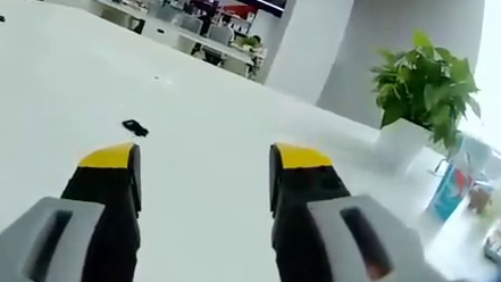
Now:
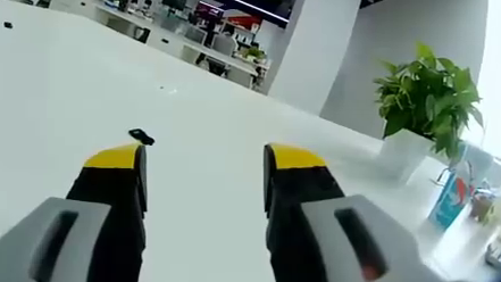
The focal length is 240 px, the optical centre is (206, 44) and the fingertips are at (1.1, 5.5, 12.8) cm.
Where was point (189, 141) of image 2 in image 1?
[185, 133]
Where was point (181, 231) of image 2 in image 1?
[177, 228]
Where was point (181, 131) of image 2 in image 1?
[176, 123]
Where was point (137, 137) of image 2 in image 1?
[131, 128]
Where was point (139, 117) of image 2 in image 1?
[132, 109]
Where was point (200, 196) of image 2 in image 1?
[197, 191]
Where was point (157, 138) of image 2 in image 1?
[151, 129]
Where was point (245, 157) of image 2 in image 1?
[244, 149]
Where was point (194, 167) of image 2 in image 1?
[191, 161]
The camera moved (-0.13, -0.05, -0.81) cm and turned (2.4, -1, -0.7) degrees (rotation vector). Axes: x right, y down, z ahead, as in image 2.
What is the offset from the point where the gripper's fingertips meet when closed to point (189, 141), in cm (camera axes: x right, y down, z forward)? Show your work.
In image 1: (185, 133)
Lens distortion: small
Without the rotation = (185, 133) rotated by (-2.4, 1, 0.7) degrees = (188, 144)
Shift in y = 144 - 141 = 3 px, too small to triangulate
Depth ~ 31.8 cm
Right of the camera ~ -2.4 cm
Down from the camera ~ 13.7 cm
Offset = (right, down, depth) - fingertips = (-2.4, 13.7, 31.8) - (1.1, 5.5, 12.8) = (-3.5, 8.2, 19.0) cm
Between the fingers? no
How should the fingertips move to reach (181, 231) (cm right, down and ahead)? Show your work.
In image 1: (177, 228)
Lens distortion: too large to triangulate
Depth ~ 14.4 cm
Right of the camera ~ -2.0 cm
Down from the camera ~ 14.6 cm
Offset = (right, down, depth) - fingertips = (-2.0, 14.6, 14.4) - (1.1, 5.5, 12.8) = (-3.1, 9.1, 1.6) cm
Between the fingers? no
